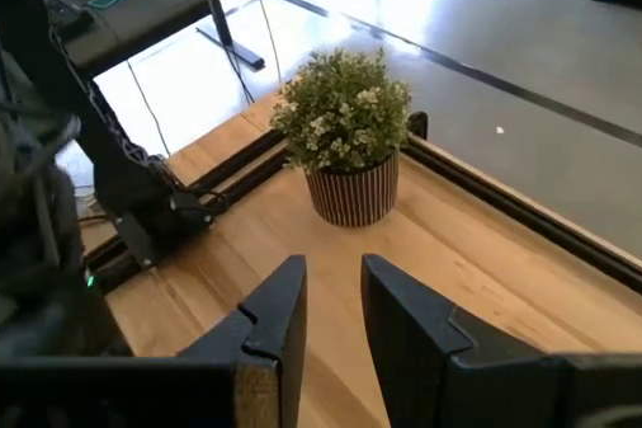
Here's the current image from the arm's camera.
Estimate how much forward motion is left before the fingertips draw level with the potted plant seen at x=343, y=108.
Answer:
around 36.1 centimetres
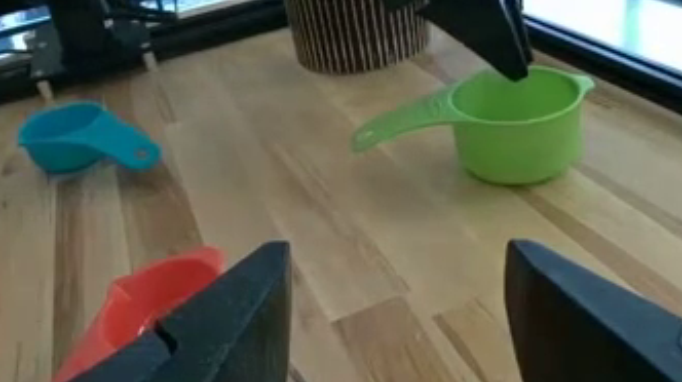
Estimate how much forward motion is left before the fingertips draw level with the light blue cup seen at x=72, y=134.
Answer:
around 36.7 centimetres
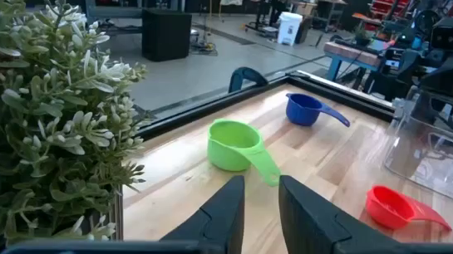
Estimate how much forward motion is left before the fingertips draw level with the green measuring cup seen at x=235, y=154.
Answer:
around 24.9 centimetres
